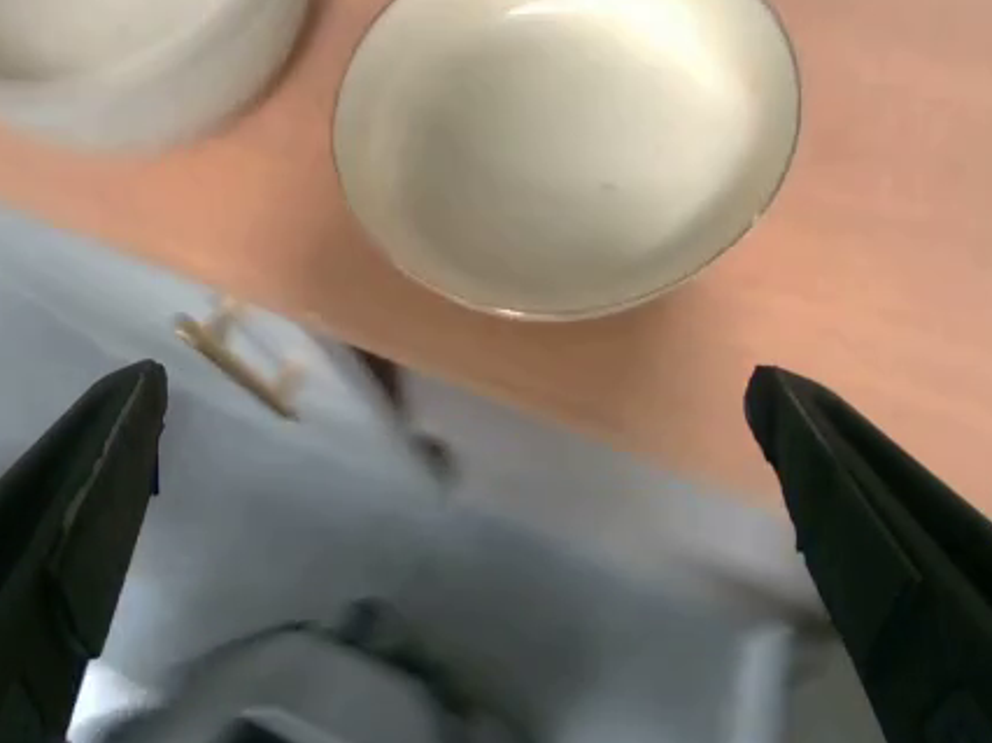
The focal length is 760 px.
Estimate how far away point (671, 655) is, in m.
0.92
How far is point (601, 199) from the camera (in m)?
0.26
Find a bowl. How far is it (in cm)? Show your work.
Location: (571, 115)
Opposite edges: (336, 152), (790, 152)
Size in the image = 790 - 336 = 454 px
Actual size ~ 14.8 cm
Depth = focal length * actual size / size in the image = 760 * 14.8 / 454 = 24.8 cm
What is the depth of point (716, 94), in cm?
25.3
